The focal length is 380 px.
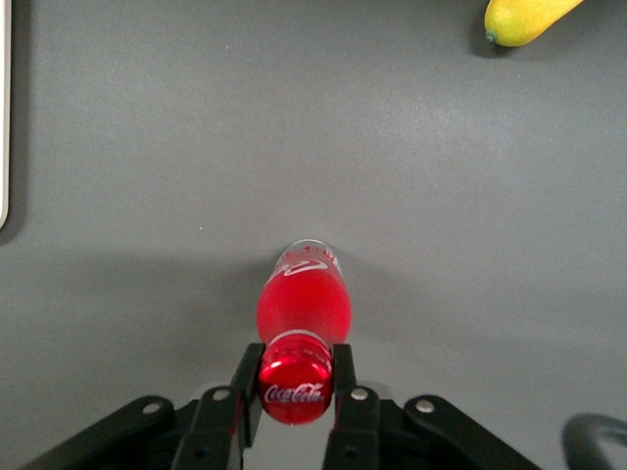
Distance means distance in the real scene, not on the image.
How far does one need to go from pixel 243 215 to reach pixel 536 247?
0.246m

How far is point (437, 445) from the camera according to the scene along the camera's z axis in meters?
0.089

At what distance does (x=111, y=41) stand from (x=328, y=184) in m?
0.204

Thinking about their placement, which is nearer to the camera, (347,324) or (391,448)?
(391,448)

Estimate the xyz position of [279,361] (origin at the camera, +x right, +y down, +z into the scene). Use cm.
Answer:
(-1.3, 4.2, 12.5)

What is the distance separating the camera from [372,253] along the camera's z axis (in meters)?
0.314

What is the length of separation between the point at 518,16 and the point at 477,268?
190 mm

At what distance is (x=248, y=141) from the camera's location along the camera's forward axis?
30.3cm

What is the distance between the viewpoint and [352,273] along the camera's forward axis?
12.42 inches

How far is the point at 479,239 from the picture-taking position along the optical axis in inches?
12.38

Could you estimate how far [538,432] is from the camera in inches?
13.20

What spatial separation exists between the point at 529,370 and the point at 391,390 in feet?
0.403

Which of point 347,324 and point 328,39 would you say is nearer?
point 347,324

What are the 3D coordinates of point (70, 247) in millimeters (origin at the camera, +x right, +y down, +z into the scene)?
(-206, 10, 310)

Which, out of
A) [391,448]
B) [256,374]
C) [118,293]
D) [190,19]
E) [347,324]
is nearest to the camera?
[391,448]

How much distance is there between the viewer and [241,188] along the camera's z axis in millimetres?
307

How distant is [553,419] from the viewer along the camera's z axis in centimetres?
33.4

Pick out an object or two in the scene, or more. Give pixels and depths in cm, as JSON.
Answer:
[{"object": "coke bottle", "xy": [302, 306], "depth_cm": 17.2}]
